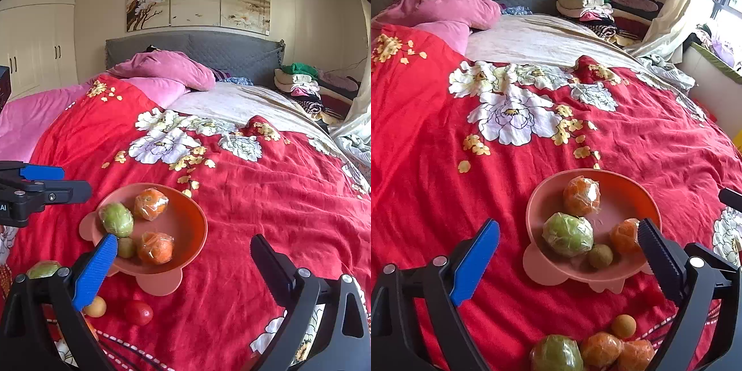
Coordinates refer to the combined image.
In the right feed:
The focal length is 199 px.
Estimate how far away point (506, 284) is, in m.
0.156
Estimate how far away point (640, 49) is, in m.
1.336
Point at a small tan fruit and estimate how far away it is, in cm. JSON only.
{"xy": [623, 325], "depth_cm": 14.3}
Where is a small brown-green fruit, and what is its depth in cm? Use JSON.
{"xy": [600, 256], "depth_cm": 18.4}
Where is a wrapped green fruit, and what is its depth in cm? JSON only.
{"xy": [567, 234], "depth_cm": 17.6}
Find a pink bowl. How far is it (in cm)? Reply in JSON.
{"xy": [642, 190], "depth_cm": 24.0}
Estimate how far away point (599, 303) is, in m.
0.165
